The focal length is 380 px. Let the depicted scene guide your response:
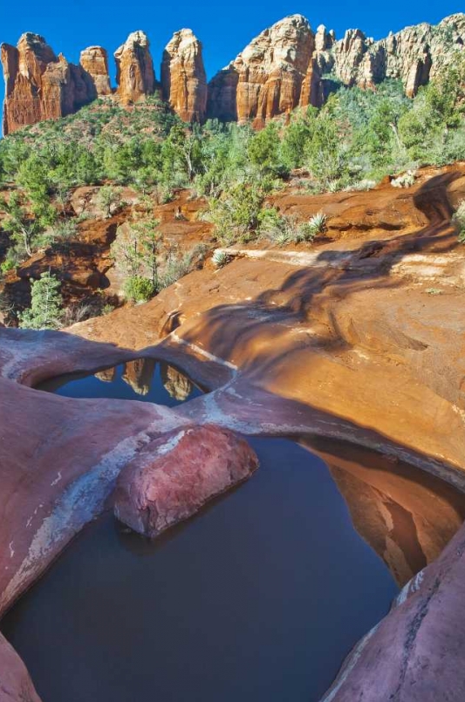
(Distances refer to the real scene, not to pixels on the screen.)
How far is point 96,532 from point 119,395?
5.75 metres

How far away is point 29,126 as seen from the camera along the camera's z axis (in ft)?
280

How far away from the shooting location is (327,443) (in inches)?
279

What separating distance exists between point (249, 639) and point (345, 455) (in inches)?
149

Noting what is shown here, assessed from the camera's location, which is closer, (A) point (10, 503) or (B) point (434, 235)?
(A) point (10, 503)

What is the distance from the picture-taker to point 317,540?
4.85 meters

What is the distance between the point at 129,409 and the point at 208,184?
28333mm

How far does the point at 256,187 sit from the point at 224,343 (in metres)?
14.4

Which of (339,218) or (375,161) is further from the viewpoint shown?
(375,161)

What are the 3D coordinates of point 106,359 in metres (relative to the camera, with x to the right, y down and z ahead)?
(-4.28, 0.35, 13.18)

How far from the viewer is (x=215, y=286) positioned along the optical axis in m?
15.6

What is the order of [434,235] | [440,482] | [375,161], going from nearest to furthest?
[440,482] → [434,235] → [375,161]

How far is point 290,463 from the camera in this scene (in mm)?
6543

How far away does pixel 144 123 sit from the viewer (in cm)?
7638

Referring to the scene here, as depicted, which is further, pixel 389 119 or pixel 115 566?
pixel 389 119

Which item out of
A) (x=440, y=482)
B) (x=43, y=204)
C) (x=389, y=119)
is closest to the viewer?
(x=440, y=482)

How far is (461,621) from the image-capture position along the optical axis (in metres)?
2.75

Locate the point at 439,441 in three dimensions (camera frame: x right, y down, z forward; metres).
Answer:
(3.49, 1.54, 6.17)

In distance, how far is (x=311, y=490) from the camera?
5866mm

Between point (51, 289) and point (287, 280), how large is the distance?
644 inches

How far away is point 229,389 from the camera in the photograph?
9233 millimetres

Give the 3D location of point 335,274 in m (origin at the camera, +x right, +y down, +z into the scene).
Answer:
(3.05, -2.22, 11.34)

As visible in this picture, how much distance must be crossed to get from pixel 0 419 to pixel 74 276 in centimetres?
2560
